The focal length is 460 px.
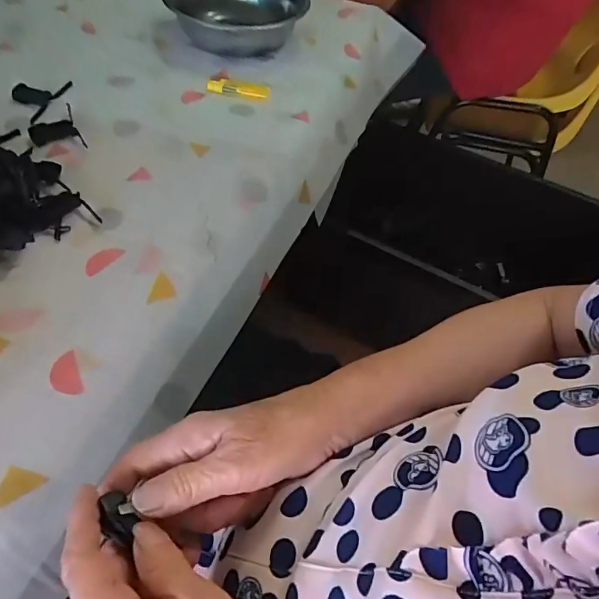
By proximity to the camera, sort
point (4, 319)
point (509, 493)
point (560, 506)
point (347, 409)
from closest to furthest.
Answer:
point (560, 506)
point (509, 493)
point (347, 409)
point (4, 319)

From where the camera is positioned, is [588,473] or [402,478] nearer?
[588,473]

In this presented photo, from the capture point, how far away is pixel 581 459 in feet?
0.646

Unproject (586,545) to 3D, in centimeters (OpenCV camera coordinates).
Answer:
(9.8, 8.5, 16.5)

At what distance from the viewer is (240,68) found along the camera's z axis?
619mm

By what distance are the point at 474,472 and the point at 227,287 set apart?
25.9 cm

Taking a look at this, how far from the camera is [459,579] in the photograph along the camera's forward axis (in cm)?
20.6

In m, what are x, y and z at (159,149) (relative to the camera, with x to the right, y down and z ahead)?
(-0.154, -0.165, 0.491)

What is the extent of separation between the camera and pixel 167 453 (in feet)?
0.874

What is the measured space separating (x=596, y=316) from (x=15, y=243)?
0.443m

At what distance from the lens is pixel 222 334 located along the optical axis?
0.397m

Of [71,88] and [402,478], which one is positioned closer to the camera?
[402,478]

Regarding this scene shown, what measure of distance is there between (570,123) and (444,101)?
268mm

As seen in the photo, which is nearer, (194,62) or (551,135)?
(194,62)

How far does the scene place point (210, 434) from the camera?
266mm

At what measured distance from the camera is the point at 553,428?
22.1 centimetres

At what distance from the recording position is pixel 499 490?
0.215 meters

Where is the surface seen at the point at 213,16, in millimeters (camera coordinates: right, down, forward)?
(-132, -433, 680)

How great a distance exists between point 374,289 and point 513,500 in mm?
550

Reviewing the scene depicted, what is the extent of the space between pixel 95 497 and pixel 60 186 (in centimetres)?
31.0

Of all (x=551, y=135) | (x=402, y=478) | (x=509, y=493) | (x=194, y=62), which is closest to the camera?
(x=509, y=493)

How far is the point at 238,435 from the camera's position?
26.0cm
